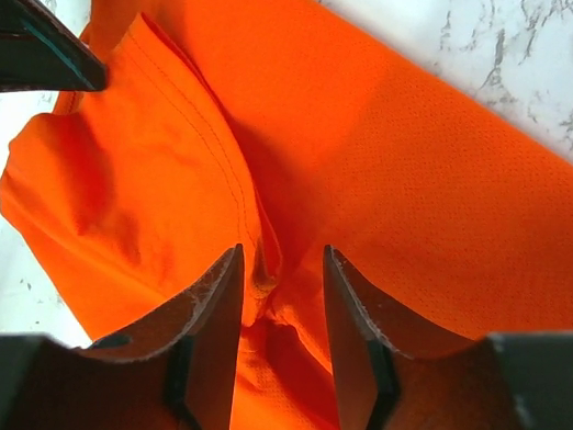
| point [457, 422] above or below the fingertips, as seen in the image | below |
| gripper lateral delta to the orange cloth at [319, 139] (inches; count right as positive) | 0.6 |
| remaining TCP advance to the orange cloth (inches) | 1.8 |
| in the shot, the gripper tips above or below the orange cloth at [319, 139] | below |
